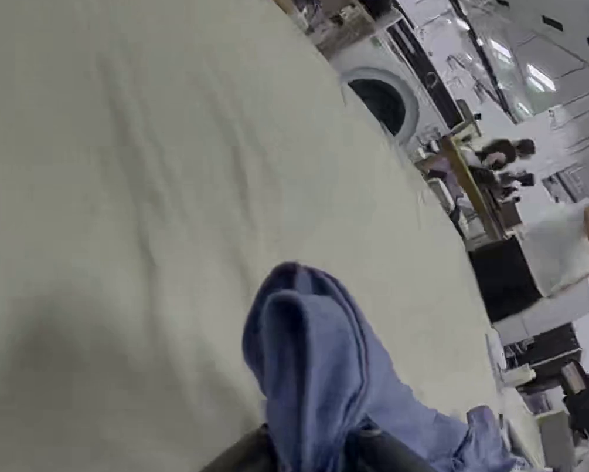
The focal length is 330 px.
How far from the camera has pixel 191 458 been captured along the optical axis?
0.152 meters

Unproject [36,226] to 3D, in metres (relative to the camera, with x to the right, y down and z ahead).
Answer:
(-0.135, -0.007, 0.142)

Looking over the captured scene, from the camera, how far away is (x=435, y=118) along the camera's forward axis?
4.533 ft

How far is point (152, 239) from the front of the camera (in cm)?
20.0

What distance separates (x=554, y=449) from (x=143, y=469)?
4057 millimetres

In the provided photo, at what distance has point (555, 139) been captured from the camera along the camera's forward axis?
5151 mm

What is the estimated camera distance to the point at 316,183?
1.388 feet

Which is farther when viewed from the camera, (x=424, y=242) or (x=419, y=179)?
(x=419, y=179)

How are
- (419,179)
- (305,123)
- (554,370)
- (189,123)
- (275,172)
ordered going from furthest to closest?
(554,370) → (419,179) → (305,123) → (275,172) → (189,123)

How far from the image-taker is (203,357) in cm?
19.2

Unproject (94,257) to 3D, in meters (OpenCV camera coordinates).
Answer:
(-0.111, 0.010, 0.164)

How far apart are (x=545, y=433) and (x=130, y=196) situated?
13.563 ft

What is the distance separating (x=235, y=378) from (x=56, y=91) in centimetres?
22.7

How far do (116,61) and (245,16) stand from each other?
381 mm

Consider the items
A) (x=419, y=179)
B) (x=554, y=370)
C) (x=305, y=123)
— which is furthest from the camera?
(x=554, y=370)

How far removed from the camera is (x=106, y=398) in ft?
0.445

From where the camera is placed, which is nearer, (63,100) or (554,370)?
(63,100)

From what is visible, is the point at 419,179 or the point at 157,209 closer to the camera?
the point at 157,209

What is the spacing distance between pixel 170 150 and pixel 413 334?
415mm

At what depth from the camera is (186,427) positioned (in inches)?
6.30

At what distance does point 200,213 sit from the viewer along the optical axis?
24.3 centimetres

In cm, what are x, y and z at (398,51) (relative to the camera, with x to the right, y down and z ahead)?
(40.6, -75.5, 118.6)

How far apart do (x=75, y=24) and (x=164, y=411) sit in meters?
0.295
